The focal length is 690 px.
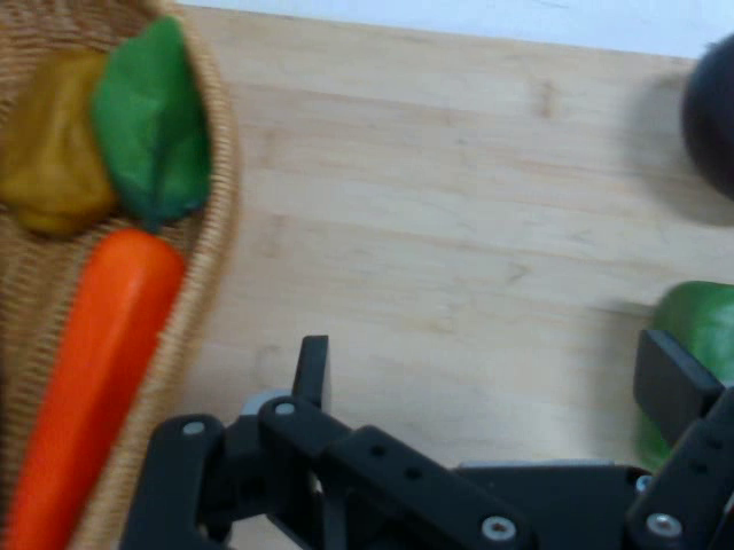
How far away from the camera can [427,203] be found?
1.171 feet

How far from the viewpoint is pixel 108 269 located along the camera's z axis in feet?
1.018

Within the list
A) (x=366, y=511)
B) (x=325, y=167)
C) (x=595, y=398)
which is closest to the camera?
(x=366, y=511)

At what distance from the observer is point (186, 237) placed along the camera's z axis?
35.5 cm

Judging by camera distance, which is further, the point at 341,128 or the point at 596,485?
the point at 341,128

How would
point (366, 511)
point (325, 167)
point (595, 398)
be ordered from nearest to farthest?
point (366, 511), point (595, 398), point (325, 167)

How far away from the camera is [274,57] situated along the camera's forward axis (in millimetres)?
389

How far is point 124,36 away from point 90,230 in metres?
0.104

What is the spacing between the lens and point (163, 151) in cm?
32.1

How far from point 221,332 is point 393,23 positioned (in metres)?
0.195

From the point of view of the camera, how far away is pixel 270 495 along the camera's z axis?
137 mm

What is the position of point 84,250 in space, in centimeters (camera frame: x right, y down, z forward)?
(-14.5, -1.2, 35.8)

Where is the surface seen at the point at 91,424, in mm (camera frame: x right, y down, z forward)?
(-120, 66, 304)

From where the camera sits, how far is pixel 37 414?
339 millimetres

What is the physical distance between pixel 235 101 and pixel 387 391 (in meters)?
0.180

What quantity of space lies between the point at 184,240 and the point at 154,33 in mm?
104

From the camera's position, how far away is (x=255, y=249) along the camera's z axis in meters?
0.359

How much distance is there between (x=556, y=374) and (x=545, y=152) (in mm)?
114

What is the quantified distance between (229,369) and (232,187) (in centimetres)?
10.0

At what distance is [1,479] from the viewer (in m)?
0.332

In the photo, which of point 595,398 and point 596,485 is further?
point 595,398

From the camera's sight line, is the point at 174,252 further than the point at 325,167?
No

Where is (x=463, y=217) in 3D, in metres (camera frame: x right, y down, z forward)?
(0.049, -0.029, 0.353)
